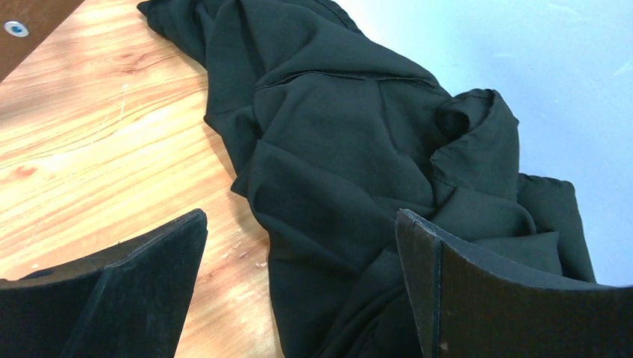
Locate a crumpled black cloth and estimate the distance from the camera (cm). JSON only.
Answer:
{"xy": [336, 149], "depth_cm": 20.2}

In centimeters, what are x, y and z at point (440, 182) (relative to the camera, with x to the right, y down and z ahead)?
(8.3, 0.3, 21.1)

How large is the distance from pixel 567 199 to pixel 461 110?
112 millimetres

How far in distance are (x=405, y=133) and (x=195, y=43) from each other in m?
0.170

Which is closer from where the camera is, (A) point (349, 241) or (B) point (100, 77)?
(A) point (349, 241)

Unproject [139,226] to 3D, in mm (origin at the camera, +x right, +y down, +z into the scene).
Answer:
(-107, 30, 195)

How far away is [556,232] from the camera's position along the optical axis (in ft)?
0.694

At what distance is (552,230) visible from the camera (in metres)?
0.229

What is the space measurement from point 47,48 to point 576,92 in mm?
386

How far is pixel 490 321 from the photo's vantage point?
0.071 m

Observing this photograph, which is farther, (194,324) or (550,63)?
(550,63)

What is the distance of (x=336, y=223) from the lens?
186mm

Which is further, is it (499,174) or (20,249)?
(499,174)

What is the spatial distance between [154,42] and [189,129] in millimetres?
86

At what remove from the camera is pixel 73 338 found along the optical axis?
0.222 feet

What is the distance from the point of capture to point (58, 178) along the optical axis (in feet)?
0.640

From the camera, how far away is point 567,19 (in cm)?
21.8

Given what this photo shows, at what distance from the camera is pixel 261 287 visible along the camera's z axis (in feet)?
0.646
